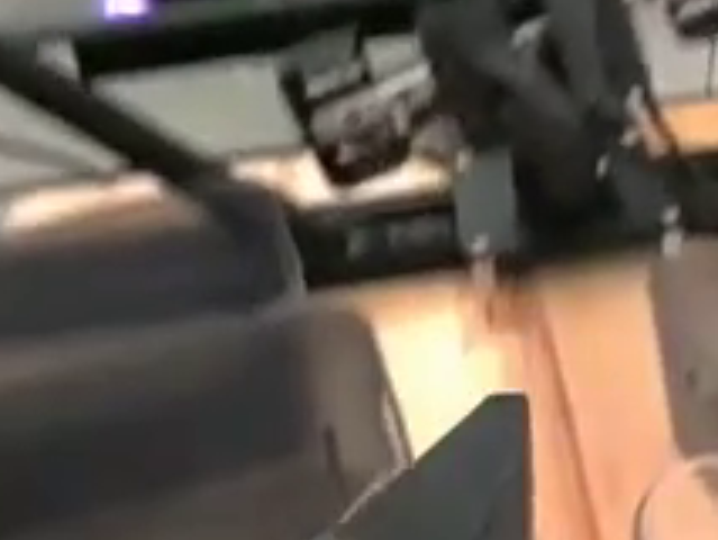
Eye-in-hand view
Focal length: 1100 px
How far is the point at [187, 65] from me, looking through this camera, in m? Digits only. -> 0.953
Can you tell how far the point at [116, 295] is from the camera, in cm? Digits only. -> 61.0
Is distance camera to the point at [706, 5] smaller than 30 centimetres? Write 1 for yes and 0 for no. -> 0
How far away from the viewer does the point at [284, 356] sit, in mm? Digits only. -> 472
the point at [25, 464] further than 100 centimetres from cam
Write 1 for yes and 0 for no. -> 0
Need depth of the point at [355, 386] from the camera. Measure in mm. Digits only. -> 475
